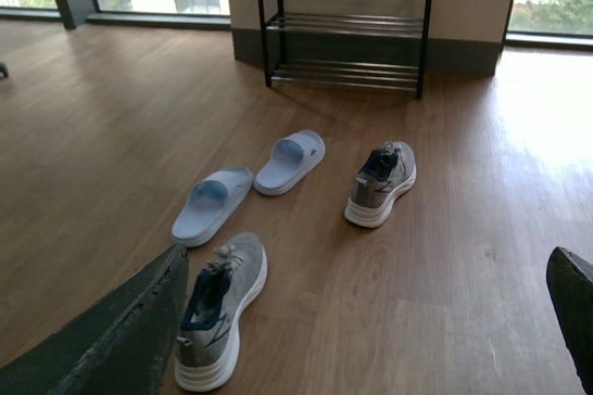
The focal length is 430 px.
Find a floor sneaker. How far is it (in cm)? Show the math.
Pixel: (229, 281)
Endpoints: (191, 391), (246, 233)
Span in the image = √((246 - 191)² + (391 - 233)²) = 167 px
Physical span ≈ 25.1 cm
Distance = focal length × physical span / span in the image = 430 × 25.1 / 167 = 64.6 cm
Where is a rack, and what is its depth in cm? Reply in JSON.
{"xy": [401, 74], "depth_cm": 150.8}
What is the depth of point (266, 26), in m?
1.490
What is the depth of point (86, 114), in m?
1.284
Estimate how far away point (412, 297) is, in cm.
70.8
